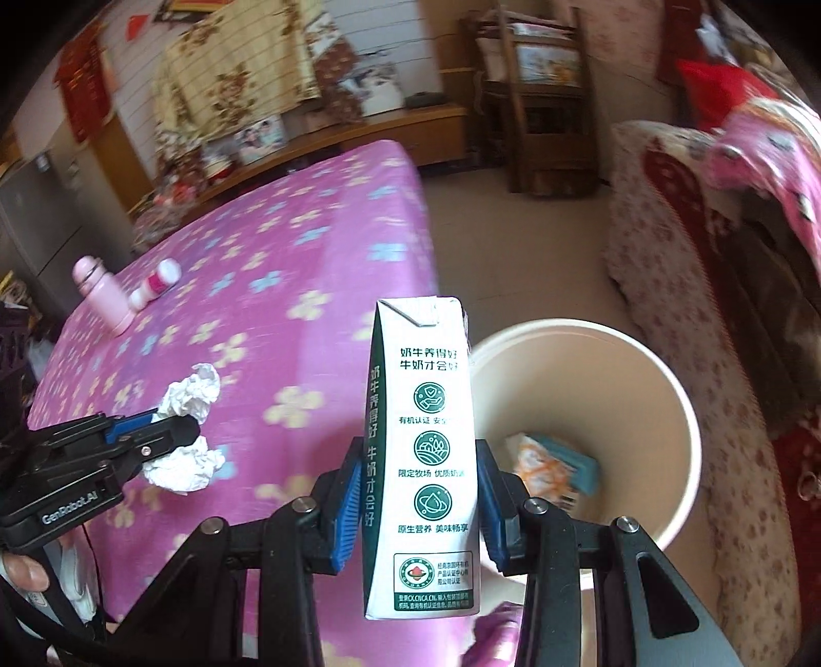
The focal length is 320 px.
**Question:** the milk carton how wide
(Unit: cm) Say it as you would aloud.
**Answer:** three centimetres

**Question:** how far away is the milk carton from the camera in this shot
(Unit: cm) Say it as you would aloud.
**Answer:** eight centimetres

